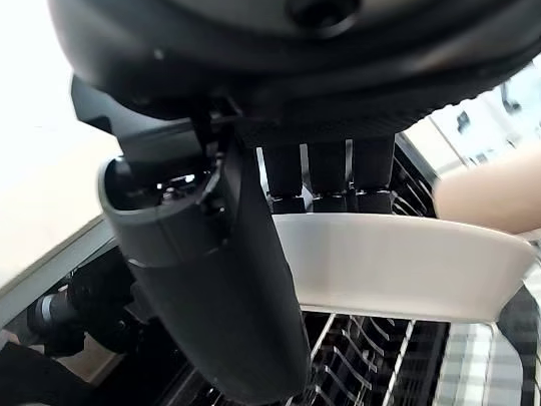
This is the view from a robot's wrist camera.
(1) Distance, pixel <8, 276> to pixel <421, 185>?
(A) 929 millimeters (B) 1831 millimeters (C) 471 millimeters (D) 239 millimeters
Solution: (C)
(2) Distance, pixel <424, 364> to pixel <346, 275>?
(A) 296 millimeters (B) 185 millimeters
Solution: (A)
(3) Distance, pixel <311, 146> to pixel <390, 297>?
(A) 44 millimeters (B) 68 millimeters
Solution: (B)
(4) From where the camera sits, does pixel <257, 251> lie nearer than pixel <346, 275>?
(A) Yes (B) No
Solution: (A)
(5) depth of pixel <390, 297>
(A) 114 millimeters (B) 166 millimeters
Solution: (A)
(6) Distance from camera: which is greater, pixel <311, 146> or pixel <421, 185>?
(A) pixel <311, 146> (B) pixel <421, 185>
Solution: (B)
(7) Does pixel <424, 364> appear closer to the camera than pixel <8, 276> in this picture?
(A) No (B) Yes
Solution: (A)
